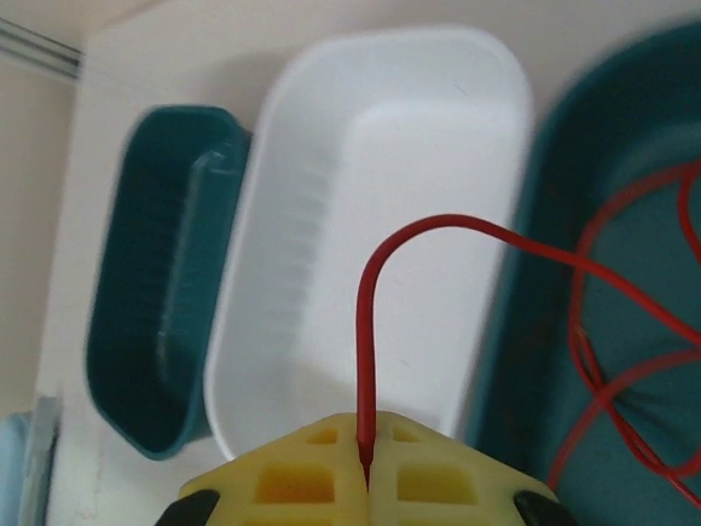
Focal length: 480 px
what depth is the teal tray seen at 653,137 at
20.2 cm
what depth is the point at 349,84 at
28.0 cm
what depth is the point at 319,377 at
31.4 cm
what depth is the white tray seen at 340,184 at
31.7 cm
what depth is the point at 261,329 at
30.9 cm
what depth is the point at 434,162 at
27.7 cm
